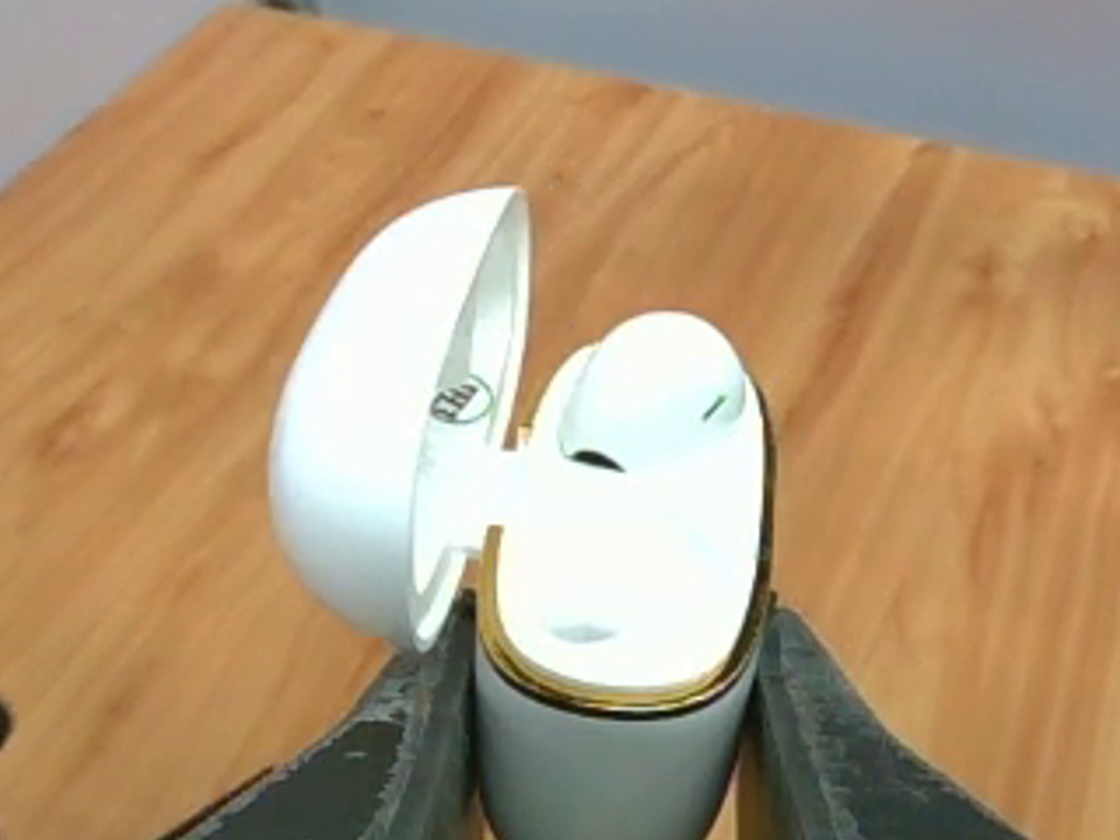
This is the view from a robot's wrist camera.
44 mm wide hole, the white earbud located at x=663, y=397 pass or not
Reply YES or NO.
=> YES
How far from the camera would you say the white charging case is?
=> The white charging case has a depth from the camera of 121 mm.
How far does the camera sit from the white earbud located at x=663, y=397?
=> The white earbud located at x=663, y=397 appears at a camera distance of 134 mm.
